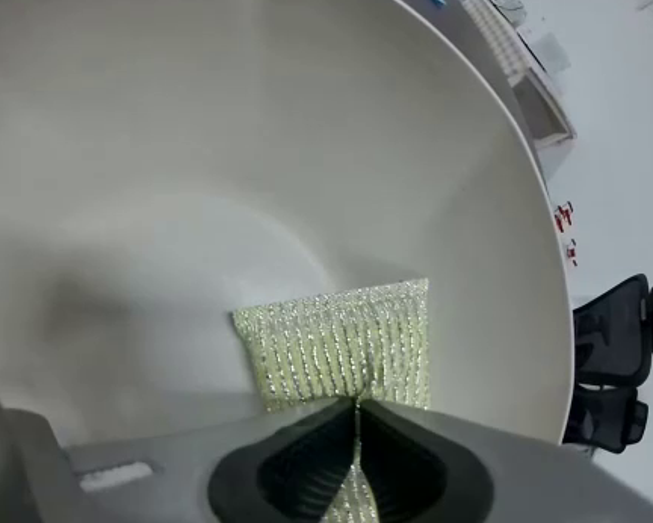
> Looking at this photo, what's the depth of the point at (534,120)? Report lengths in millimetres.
The depth is 1491 millimetres.
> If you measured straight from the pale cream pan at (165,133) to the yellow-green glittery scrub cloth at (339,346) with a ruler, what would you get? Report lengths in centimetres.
Best guess: 13.1 centimetres.
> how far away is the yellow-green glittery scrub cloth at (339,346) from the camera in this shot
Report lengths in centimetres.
The camera is 11.1 centimetres from the yellow-green glittery scrub cloth at (339,346).
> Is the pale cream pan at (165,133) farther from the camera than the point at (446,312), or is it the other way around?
The point at (446,312), it's more distant.
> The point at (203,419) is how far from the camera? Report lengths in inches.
3.7 inches.
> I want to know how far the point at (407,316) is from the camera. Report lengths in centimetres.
I'd estimate 11.2 centimetres.
